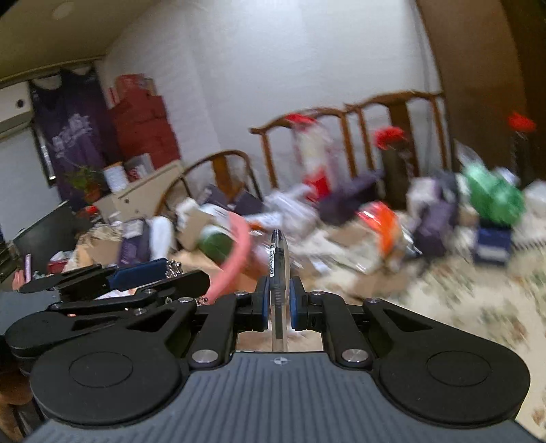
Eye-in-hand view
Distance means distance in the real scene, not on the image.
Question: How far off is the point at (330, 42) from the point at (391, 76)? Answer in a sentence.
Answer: The real-world distance between the point at (391, 76) and the point at (330, 42) is approximately 14.7 in.

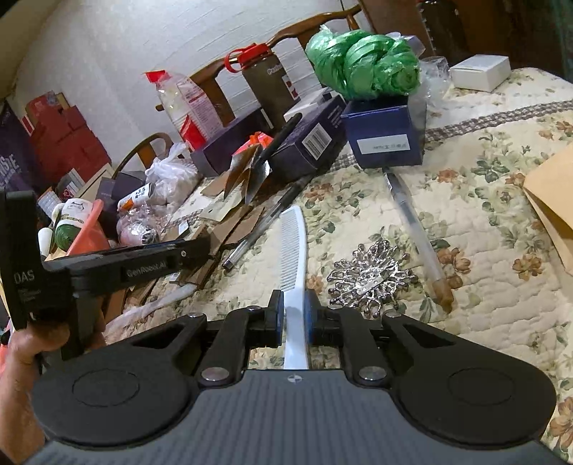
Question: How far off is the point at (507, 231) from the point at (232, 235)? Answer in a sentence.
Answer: The real-world distance between the point at (232, 235) and the point at (507, 231) is approximately 9.2 in.

